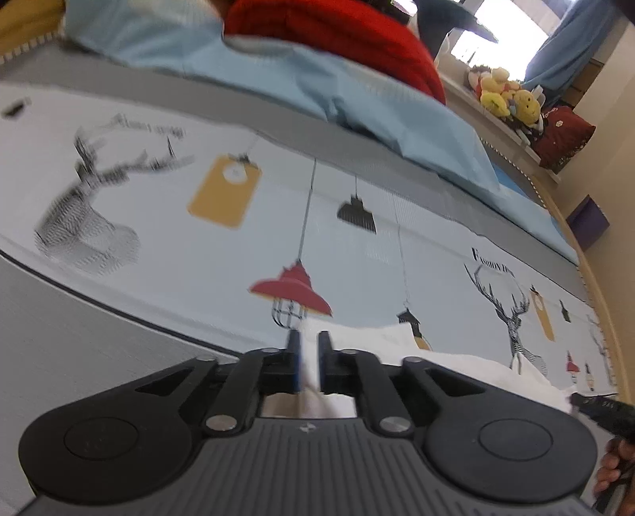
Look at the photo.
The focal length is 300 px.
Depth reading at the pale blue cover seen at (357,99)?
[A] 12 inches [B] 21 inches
B
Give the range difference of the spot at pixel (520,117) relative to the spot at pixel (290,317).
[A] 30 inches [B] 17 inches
A
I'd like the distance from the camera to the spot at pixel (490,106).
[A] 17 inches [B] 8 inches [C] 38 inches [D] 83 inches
C
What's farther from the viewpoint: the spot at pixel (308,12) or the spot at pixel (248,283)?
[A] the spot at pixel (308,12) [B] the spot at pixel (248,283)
A
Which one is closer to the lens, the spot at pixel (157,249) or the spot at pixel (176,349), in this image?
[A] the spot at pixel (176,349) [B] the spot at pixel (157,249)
A
